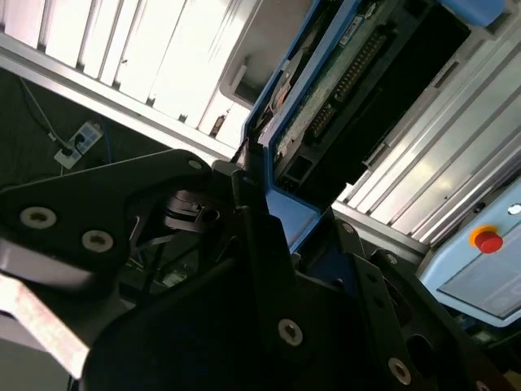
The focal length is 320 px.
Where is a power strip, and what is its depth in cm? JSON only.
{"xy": [91, 132], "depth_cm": 123.7}
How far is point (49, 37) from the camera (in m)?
0.331
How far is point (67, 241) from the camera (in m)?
0.065
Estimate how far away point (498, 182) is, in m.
0.423
